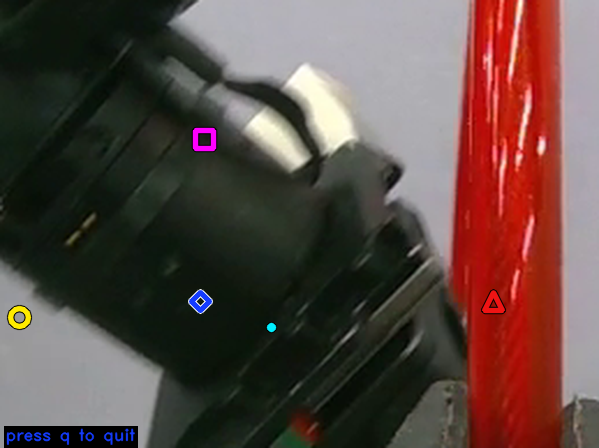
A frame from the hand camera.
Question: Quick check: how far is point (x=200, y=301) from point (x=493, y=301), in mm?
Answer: 109

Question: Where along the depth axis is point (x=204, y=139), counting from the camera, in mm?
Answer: 221

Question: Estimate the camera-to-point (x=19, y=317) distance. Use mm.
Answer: 678

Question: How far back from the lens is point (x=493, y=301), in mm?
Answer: 119

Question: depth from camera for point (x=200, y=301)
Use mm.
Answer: 219

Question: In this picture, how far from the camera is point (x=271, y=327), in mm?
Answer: 219

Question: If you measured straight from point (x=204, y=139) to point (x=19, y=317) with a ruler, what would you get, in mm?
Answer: 488

